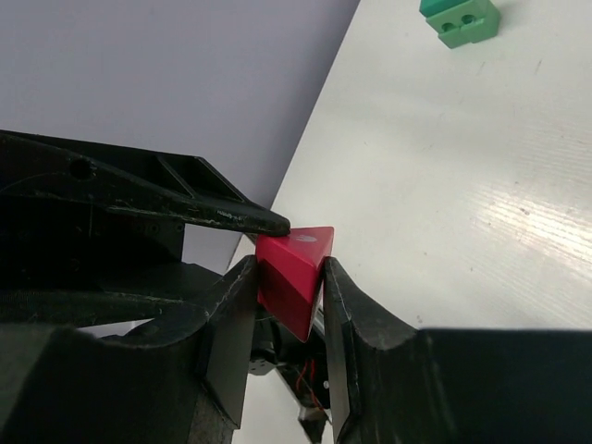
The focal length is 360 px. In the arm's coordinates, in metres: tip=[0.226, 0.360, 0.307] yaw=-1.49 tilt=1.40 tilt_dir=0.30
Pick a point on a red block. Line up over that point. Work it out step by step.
Red block: at (294, 264)
Where the gripper would land: (289, 265)
Error right in the image ~ 0.014 m
Error up in the image ~ -0.004 m
Image right, in the arm's axes = (cos(yaw), sin(yaw)) = (cos(-1.49), sin(-1.49)) = (0.081, -0.997)
Image up, in the arm's axes = (-sin(yaw), cos(yaw)) = (0.997, 0.081)
Move = error right * image right + error up * image up = 0.014 * (0.081, -0.997) + (-0.004) * (0.997, 0.081) = (-0.003, -0.014) m
Goal = tip + move = (0.226, 0.360) + (-0.003, -0.014) = (0.223, 0.346) m
Length of the move = sqrt((-0.003)**2 + (-0.014)**2) = 0.014 m
Lined up before moving (within 0.02 m)? 0.014 < 0.02, so yes
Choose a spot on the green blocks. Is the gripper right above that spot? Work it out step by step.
Green blocks: at (460, 18)
Where the gripper would land: (289, 265)
Error right in the image ~ 0.004 m
Error up in the image ~ 0.335 m
Image right, in the arm's axes = (cos(yaw), sin(yaw)) = (cos(-1.49), sin(-1.49)) = (0.081, -0.997)
Image up, in the arm's axes = (-sin(yaw), cos(yaw)) = (0.997, 0.081)
Move = error right * image right + error up * image up = 0.004 * (0.081, -0.997) + 0.335 * (0.997, 0.081) = (0.334, 0.023) m
Goal = tip + move = (0.226, 0.360) + (0.334, 0.023) = (0.560, 0.383) m
Length of the move = sqrt(0.334**2 + 0.023**2) = 0.335 m
Lined up (within 0.02 m)? 0.335 >= 0.02, so no
